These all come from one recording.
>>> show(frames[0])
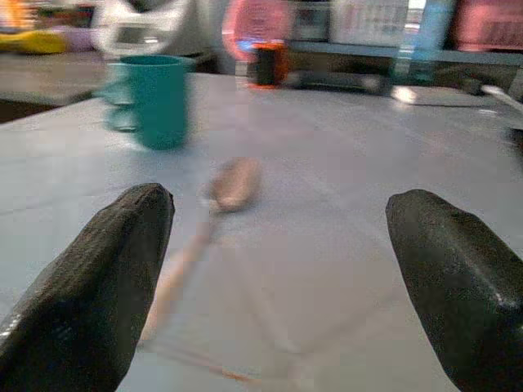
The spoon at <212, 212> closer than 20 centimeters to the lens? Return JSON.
{"estimate": false}
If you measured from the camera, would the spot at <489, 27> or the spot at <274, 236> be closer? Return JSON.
{"estimate": "spot at <274, 236>"}
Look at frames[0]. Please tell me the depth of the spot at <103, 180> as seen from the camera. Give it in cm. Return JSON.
{"estimate_cm": 30.1}
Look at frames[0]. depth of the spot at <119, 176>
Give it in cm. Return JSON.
{"estimate_cm": 31.2}
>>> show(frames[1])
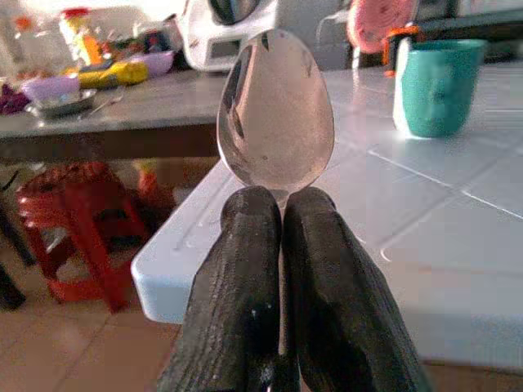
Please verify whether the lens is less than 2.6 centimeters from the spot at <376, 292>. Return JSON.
{"estimate": false}
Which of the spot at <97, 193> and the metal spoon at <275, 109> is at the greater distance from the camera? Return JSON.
{"estimate": "spot at <97, 193>"}
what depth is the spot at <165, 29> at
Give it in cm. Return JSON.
{"estimate_cm": 115.5}
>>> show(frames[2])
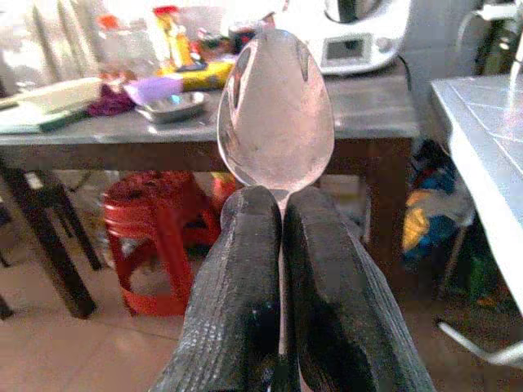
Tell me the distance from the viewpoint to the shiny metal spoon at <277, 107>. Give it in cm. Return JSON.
{"estimate_cm": 12.0}
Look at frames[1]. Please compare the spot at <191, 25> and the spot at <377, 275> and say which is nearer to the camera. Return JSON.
{"estimate": "spot at <377, 275>"}
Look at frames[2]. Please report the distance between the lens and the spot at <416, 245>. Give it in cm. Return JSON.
{"estimate_cm": 84.8}
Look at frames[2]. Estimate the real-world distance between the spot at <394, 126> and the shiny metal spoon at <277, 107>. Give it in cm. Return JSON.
{"estimate_cm": 40.1}
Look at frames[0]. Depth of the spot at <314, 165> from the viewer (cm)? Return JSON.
{"estimate_cm": 34.8}
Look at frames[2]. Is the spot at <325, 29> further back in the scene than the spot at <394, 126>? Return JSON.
{"estimate": true}
